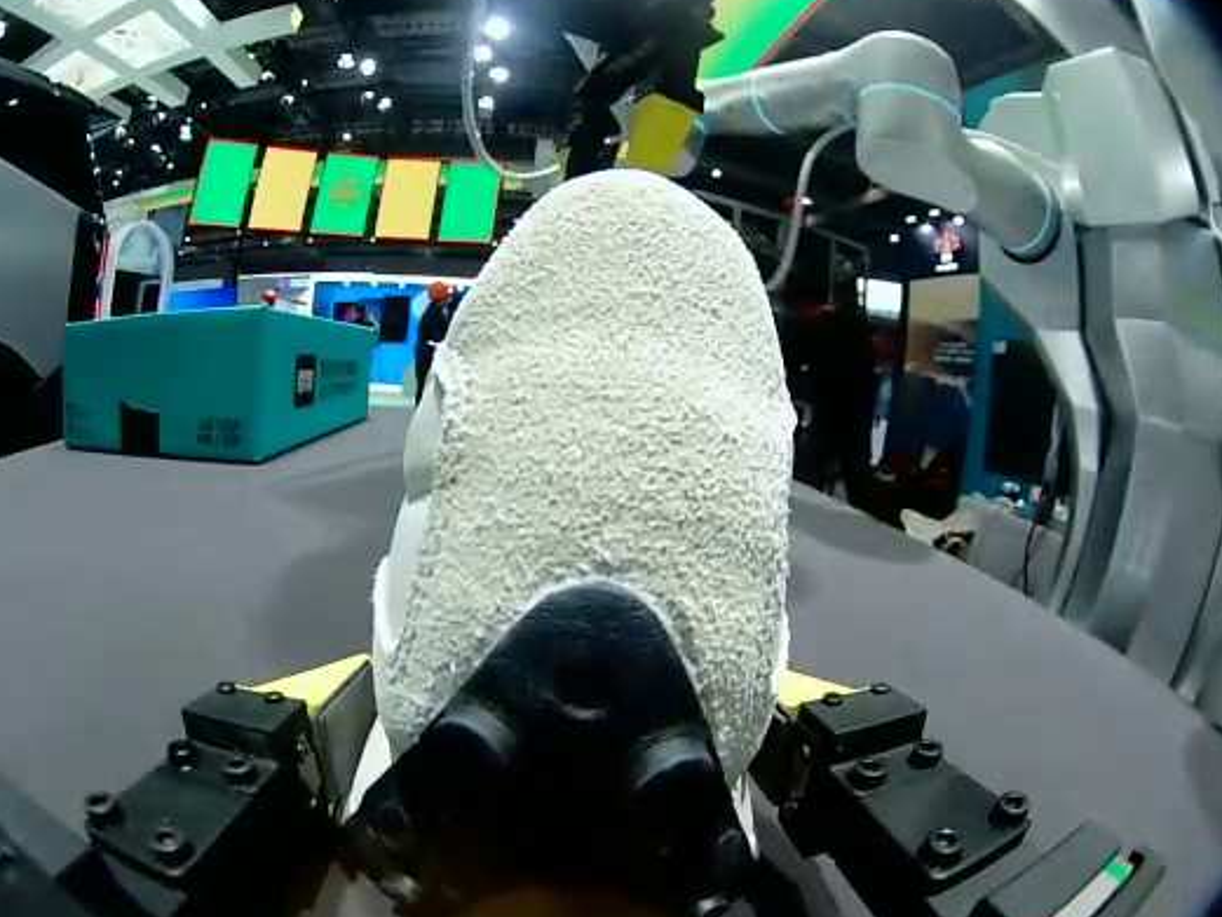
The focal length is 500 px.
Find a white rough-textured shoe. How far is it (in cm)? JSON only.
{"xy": [603, 430], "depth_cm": 7.1}
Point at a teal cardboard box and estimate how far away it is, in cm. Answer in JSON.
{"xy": [245, 383], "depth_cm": 35.8}
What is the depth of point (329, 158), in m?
4.409
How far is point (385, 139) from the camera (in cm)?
447.7
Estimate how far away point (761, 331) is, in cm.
7.8
